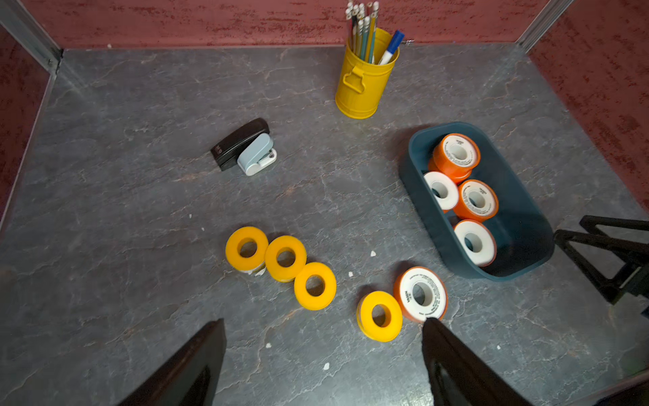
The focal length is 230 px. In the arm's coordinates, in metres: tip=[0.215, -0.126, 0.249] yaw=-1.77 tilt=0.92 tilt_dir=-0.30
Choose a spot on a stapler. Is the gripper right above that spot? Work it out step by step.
Stapler: at (244, 148)
Where the gripper would land: (299, 321)
Error right in the image ≈ -0.101 m
Error up in the image ≈ 0.241 m
Image right, in the arm's axes = (cos(yaw), sin(yaw)) = (cos(-1.77), sin(-1.77)) = (-0.198, -0.980)
Image up, in the arm's axes = (-sin(yaw), cos(yaw)) = (0.980, -0.198)
Move = error right · image right + error up · image up = -0.101 · (-0.198, -0.980) + 0.241 · (0.980, -0.198) = (0.256, 0.051) m
New position = tip + move = (0.215, -0.126) + (0.256, 0.051) = (0.471, -0.075) m
Distance to move = √(0.256² + 0.051²) = 0.261 m
Lined up (within 0.02 m)? 0.261 ≥ 0.02, so no
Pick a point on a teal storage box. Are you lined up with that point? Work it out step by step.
Teal storage box: at (519, 227)
Where the gripper would land: (299, 321)
Error right in the image ≈ 0.359 m
Error up in the image ≈ 0.130 m
Image right, in the arm's axes = (cos(yaw), sin(yaw)) = (cos(-1.77), sin(-1.77)) = (-0.198, -0.980)
Image up, in the arm's axes = (-sin(yaw), cos(yaw)) = (0.980, -0.198)
Move = error right · image right + error up · image up = 0.359 · (-0.198, -0.980) + 0.130 · (0.980, -0.198) = (0.056, -0.378) m
New position = tip + move = (0.215, -0.126) + (0.056, -0.378) = (0.271, -0.504) m
Distance to move = √(0.056² + (-0.378)²) = 0.382 m
Lined up (within 0.02 m)? 0.382 ≥ 0.02, so no
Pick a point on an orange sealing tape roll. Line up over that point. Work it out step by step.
Orange sealing tape roll: at (476, 206)
Where the gripper would land: (299, 321)
Error right in the image ≈ 0.316 m
Error up in the image ≈ 0.175 m
Image right, in the arm's axes = (cos(yaw), sin(yaw)) = (cos(-1.77), sin(-1.77)) = (-0.198, -0.980)
Image up, in the arm's axes = (-sin(yaw), cos(yaw)) = (0.980, -0.198)
Move = error right · image right + error up · image up = 0.316 · (-0.198, -0.980) + 0.175 · (0.980, -0.198) = (0.109, -0.344) m
New position = tip + move = (0.215, -0.126) + (0.109, -0.344) = (0.324, -0.470) m
Distance to move = √(0.109² + (-0.344)²) = 0.361 m
Lined up before the move (within 0.02 m)? 0.361 ≥ 0.02, so no
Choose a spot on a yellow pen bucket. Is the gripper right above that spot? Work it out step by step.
Yellow pen bucket: at (363, 78)
Where the gripper would land: (299, 321)
Error right in the image ≈ 0.092 m
Error up in the image ≈ 0.346 m
Image right, in the arm's axes = (cos(yaw), sin(yaw)) = (cos(-1.77), sin(-1.77)) = (-0.198, -0.980)
Image up, in the arm's axes = (-sin(yaw), cos(yaw)) = (0.980, -0.198)
Move = error right · image right + error up · image up = 0.092 · (-0.198, -0.980) + 0.346 · (0.980, -0.198) = (0.321, -0.159) m
New position = tip + move = (0.215, -0.126) + (0.321, -0.159) = (0.536, -0.285) m
Distance to move = √(0.321² + (-0.159)²) = 0.358 m
Lined up (within 0.02 m)? 0.358 ≥ 0.02, so no
